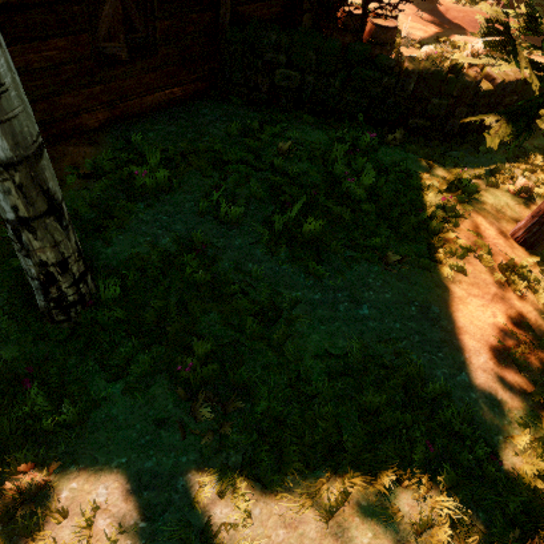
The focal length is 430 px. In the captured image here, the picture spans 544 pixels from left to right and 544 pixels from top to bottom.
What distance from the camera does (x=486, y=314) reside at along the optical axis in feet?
17.5

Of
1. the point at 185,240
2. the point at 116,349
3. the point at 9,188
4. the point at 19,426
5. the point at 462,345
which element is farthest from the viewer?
the point at 185,240

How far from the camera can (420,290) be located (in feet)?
17.7

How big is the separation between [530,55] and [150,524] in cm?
1495

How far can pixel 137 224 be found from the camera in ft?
18.2

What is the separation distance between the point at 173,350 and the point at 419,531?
2.74 metres

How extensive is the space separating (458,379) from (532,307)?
1.85m

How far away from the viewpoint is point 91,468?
350 cm

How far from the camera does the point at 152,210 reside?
5.76 metres

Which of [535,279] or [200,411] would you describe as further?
[535,279]

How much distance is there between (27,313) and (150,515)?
2.40 metres

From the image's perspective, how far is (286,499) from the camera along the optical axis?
3513 millimetres

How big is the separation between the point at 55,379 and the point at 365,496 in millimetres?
2922

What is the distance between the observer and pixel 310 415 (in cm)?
403

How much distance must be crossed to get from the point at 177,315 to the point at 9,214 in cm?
185

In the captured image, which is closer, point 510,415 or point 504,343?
point 510,415

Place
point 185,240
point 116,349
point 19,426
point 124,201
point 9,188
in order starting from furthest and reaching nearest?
point 124,201, point 185,240, point 116,349, point 19,426, point 9,188

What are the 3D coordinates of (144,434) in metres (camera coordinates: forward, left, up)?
(3.75, 1.13, -1.44)

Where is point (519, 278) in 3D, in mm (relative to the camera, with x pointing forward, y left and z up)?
(5708, -3314, -97)

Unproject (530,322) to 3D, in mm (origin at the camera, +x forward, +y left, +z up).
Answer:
(5416, -3286, -651)

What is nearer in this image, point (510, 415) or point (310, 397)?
point (310, 397)

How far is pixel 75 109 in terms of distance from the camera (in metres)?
6.43

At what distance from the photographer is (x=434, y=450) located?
3834mm
